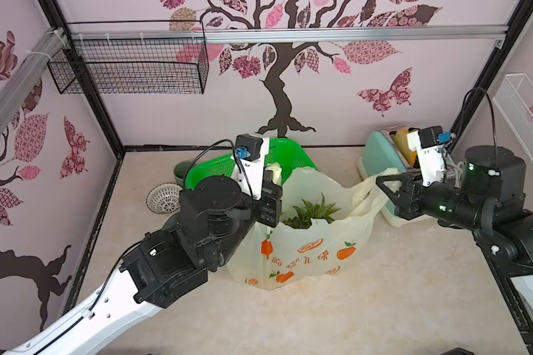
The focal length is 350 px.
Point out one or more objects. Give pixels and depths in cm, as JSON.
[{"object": "small green bowl", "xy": [182, 169], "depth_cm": 107.2}]
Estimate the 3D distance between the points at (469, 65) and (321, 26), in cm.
47.7
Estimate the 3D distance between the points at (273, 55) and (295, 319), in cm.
73.2
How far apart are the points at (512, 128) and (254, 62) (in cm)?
71.7
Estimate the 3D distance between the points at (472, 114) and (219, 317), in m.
1.00
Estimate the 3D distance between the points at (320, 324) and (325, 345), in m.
0.05
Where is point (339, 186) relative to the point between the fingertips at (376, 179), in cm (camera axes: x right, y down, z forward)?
-4.5, 1.4, 11.6
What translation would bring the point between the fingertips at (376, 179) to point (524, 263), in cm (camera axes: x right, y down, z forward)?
10.9, 10.1, -22.3
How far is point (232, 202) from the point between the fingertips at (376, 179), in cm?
34.6
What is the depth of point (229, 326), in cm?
85.7
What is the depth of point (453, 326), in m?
0.85
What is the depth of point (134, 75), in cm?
95.3
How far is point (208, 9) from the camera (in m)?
0.91
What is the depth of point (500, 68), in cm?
100.2
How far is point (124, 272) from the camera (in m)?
0.42
